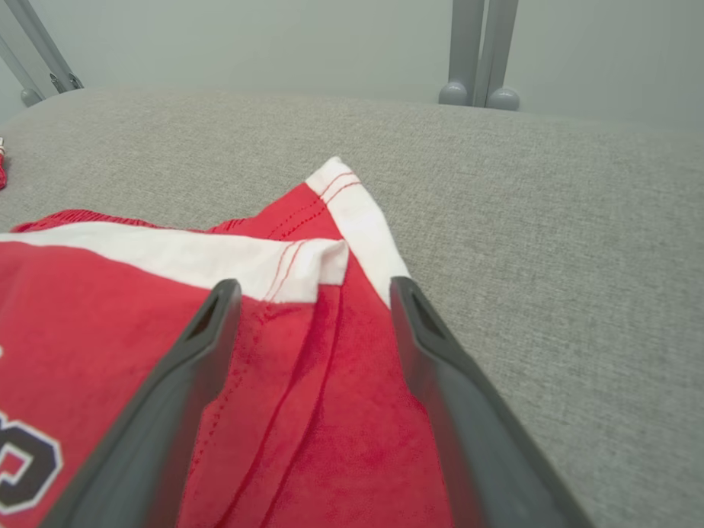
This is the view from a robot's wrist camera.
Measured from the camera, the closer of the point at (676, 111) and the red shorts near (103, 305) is the red shorts near (103, 305).
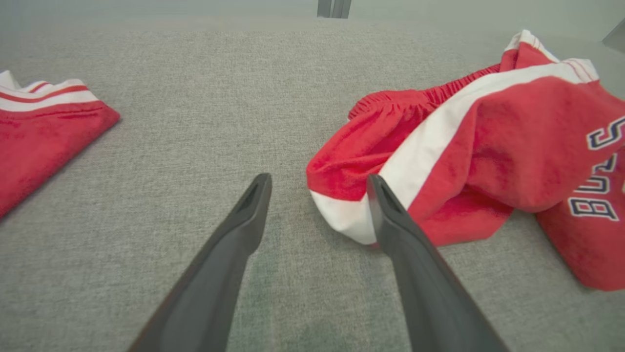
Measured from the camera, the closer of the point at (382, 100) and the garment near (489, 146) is the garment near (489, 146).
